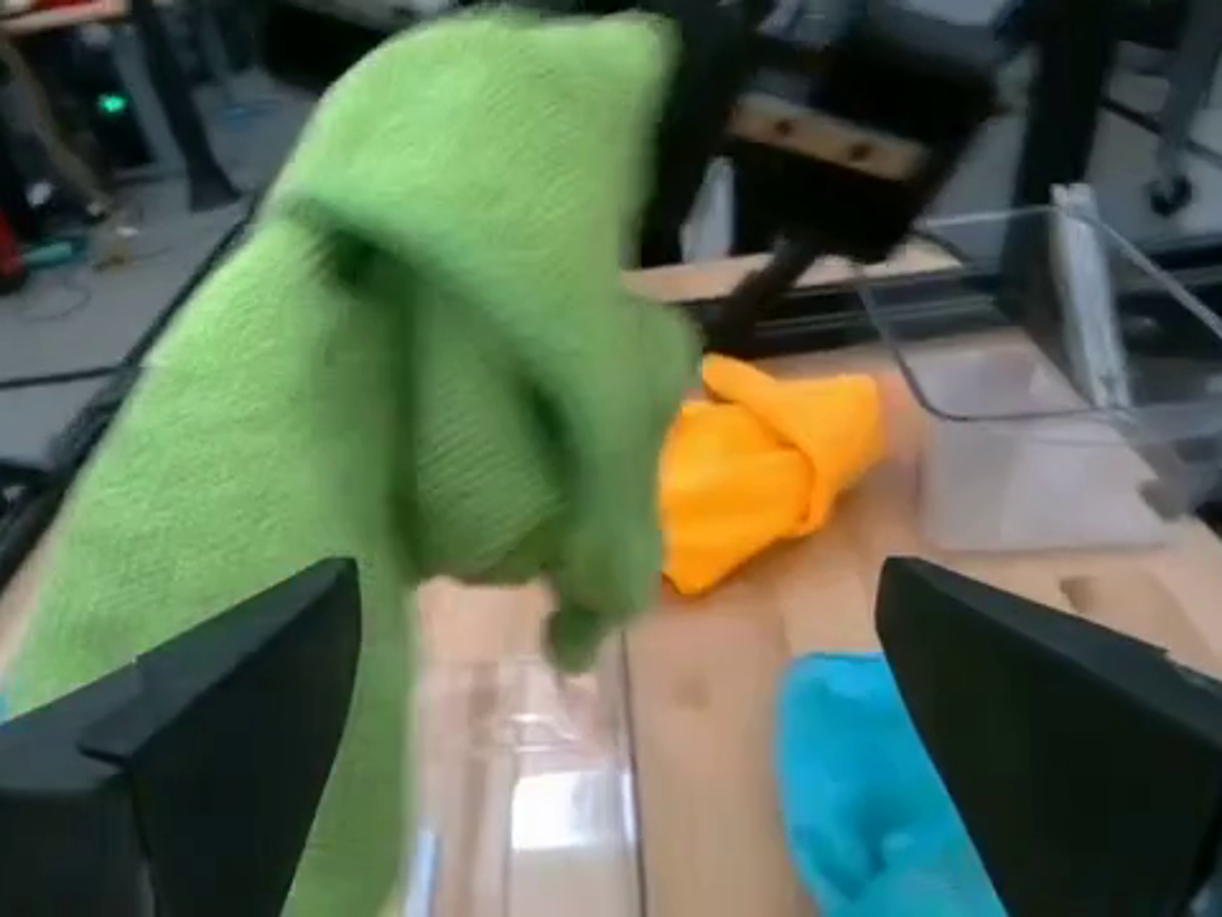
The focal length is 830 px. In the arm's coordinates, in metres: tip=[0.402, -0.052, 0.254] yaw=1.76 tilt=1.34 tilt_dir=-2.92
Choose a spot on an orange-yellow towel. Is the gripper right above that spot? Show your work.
Orange-yellow towel: pixel (770, 447)
Spot straight below the gripper: below the picture
Error right in the picture ≈ 0.094 m
Error up in the picture ≈ 0.332 m
Picture right, in the arm's axes = (cos(yaw), sin(yaw)) = (cos(1.76), sin(1.76)) = (-0.188, 0.982)
Picture up, in the arm's axes = (-sin(yaw), cos(yaw)) = (-0.982, -0.188)
Move = error right · picture right + error up · picture up = 0.094 · (-0.188, 0.982) + 0.332 · (-0.982, -0.188) = (-0.344, 0.030) m
Goal = tip + move = (0.402, -0.052) + (-0.344, 0.030) = (0.058, -0.022) m
Distance to move = √((-0.344)² + 0.030²) = 0.345 m
Lined up (within 0.02 m)? 0.345 ≥ 0.02, so no
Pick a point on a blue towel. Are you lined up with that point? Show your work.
Blue towel: pixel (882, 849)
Spot straight below the gripper: below the picture
Error right in the picture ≈ 0.087 m
Error up in the picture ≈ 0.099 m
Picture right, in the arm's axes = (cos(yaw), sin(yaw)) = (cos(1.76), sin(1.76)) = (-0.188, 0.982)
Picture up, in the arm's axes = (-sin(yaw), cos(yaw)) = (-0.982, -0.188)
Move = error right · picture right + error up · picture up = 0.087 · (-0.188, 0.982) + 0.099 · (-0.982, -0.188) = (-0.114, 0.067) m
Goal = tip + move = (0.402, -0.052) + (-0.114, 0.067) = (0.288, 0.015) m
Distance to move = √((-0.114)² + 0.067²) = 0.132 m
Lined up (within 0.02 m)? 0.132 ≥ 0.02, so no
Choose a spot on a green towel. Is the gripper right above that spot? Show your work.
Green towel: pixel (502, 357)
Spot straight below the gripper: below the picture
Error right in the picture ≈ -0.016 m
Error up in the picture ≈ 0.041 m
Picture right, in the arm's axes = (cos(yaw), sin(yaw)) = (cos(1.76), sin(1.76)) = (-0.188, 0.982)
Picture up, in the arm's axes = (-sin(yaw), cos(yaw)) = (-0.982, -0.188)
Move = error right · picture right + error up · picture up = -0.016 · (-0.188, 0.982) + 0.041 · (-0.982, -0.188) = (-0.037, -0.023) m
Goal = tip + move = (0.402, -0.052) + (-0.037, -0.023) = (0.365, -0.075) m
Distance to move = √((-0.037)² + (-0.023)²) = 0.044 m
Lined up (within 0.02 m)? 0.044 ≥ 0.02, so no
